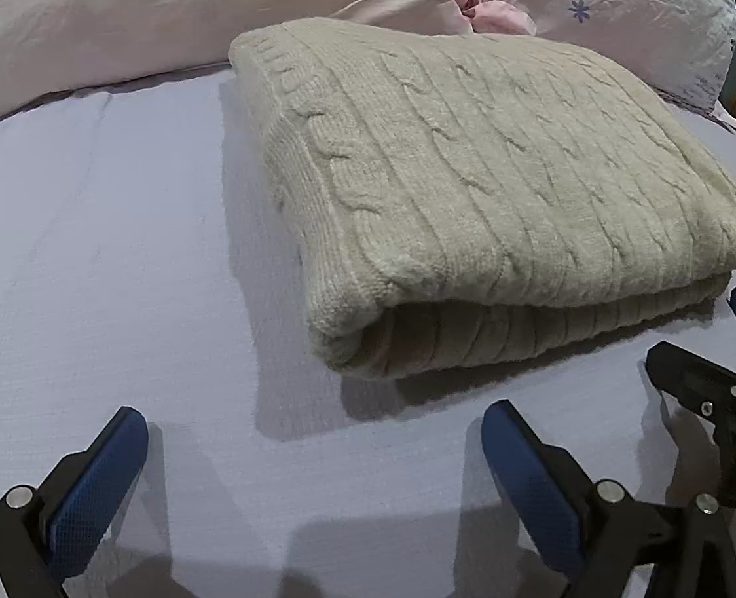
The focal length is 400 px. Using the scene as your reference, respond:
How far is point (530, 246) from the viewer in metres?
0.098

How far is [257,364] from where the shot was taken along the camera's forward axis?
12.5 centimetres

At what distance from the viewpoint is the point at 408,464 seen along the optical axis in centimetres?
11.2

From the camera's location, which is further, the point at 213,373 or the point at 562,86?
the point at 562,86

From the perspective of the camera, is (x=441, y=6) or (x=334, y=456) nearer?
(x=334, y=456)

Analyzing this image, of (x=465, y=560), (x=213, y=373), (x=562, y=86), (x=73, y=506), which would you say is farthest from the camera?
(x=562, y=86)

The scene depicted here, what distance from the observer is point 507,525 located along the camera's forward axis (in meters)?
0.103

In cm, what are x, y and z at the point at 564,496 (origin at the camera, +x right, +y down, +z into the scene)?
(4.3, 4.1, 7.0)

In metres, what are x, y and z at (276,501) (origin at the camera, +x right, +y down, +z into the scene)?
(-0.024, 0.058, 0.100)

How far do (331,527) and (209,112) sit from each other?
0.229 m

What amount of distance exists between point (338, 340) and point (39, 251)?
158 mm

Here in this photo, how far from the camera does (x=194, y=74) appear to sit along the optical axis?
0.812 feet

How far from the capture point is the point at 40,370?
0.356 feet

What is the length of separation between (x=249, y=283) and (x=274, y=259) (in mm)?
15

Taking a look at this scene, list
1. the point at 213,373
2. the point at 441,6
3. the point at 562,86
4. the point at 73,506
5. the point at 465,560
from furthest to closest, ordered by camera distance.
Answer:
the point at 441,6
the point at 562,86
the point at 213,373
the point at 465,560
the point at 73,506

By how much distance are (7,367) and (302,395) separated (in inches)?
4.68

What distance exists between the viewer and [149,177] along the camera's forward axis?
0.570ft

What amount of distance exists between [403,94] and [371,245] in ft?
0.208

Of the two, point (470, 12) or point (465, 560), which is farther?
point (470, 12)

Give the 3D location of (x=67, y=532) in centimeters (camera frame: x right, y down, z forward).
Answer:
(-5.9, 4.9, 5.3)

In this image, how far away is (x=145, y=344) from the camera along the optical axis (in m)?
0.123

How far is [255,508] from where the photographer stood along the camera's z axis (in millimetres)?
98

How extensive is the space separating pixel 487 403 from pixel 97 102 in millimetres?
313
